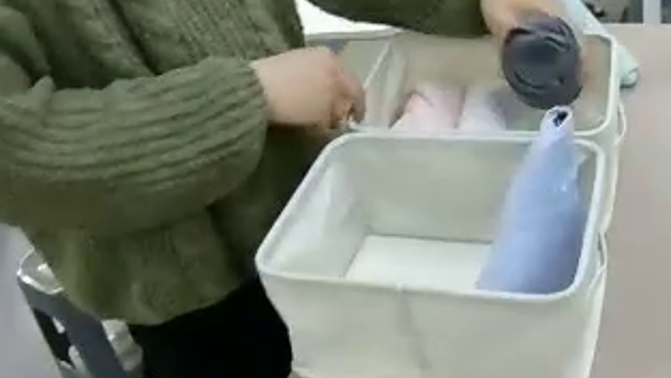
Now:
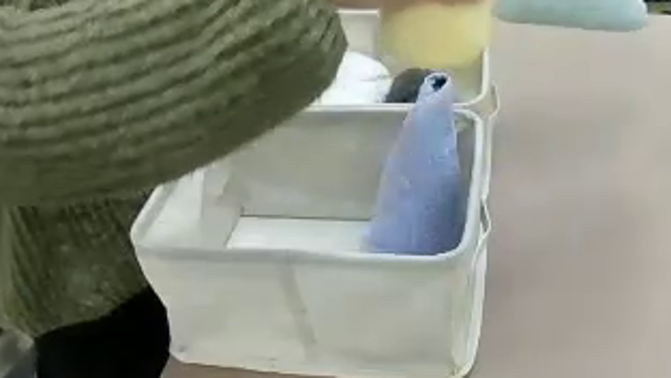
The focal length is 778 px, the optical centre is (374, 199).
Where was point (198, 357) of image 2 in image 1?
[318, 374]
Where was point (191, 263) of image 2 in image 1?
[311, 288]
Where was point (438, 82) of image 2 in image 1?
[559, 117]
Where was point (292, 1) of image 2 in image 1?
moved
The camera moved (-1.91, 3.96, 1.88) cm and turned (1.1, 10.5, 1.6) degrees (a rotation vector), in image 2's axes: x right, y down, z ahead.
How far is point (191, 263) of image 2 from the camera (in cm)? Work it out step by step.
Match in image 1: (311, 288)
Lens distortion: small
Corrected for the turn = (311, 288) rotated by (-1.1, -10.5, -1.6) degrees = (166, 310)
Shift in y = 310 - 263 = 47 px
Pixels from centre = 310 - 199 = 111 px
Depth = (focal length * move down - pixels from centre * move ahead) / shift = (778 * 3.96 - 111 * 1.88) / 47 = (3080.88 - 208.68) / 47 = 2872.2 / 47 = 61.1 cm
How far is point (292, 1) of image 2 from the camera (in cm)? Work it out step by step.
Match in image 1: it moved, so can't triangulate
Depth ≈ 38.7 cm
